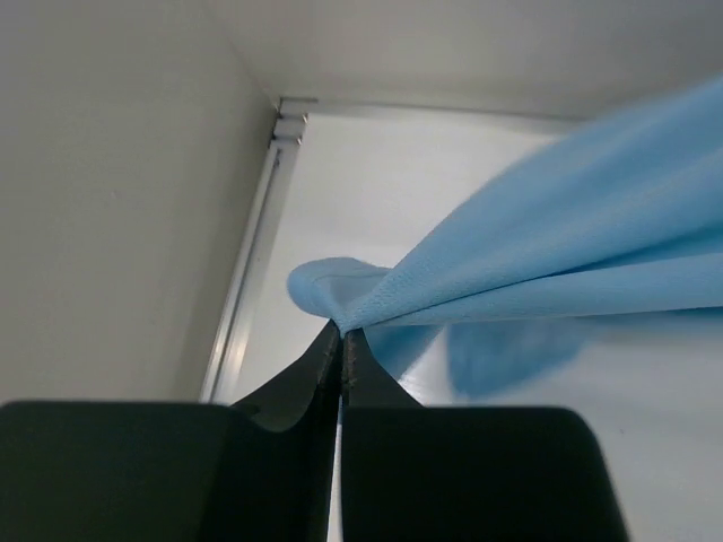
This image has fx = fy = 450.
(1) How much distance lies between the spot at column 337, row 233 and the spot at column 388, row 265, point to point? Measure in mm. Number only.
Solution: 69
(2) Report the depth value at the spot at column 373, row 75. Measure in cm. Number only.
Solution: 48.0
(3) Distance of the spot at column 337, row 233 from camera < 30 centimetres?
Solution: no
